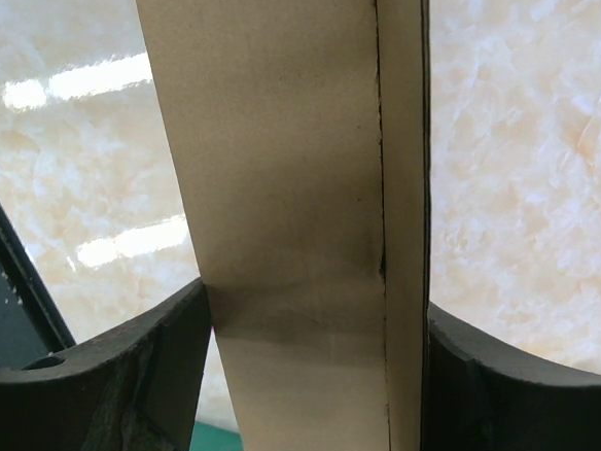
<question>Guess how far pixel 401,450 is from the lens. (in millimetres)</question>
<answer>115 mm</answer>
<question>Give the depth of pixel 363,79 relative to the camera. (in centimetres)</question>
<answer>10.2 cm</answer>
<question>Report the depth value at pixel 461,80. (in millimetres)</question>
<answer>301 mm</answer>
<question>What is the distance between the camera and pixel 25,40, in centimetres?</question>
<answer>25.1 cm</answer>
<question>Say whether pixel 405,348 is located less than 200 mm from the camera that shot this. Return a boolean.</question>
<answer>true</answer>
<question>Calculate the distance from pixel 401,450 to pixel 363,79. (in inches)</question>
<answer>4.1 in</answer>
